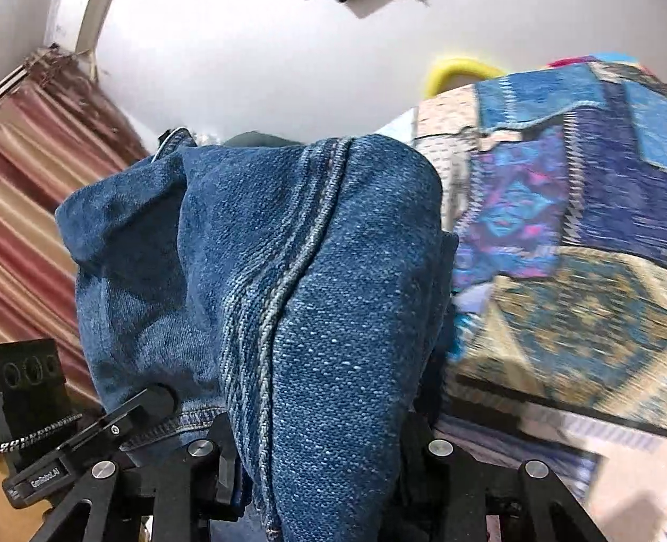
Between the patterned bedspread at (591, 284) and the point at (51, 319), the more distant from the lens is the point at (51, 319).
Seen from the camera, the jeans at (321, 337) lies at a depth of 0.073 m.
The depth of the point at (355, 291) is 0.077 m.
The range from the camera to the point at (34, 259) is 1.142 m.
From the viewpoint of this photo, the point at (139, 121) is 1.782 m away.
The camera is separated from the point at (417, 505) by 0.065 m.
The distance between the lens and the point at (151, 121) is 1.781 m.
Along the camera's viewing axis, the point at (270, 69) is 1.336 m out.
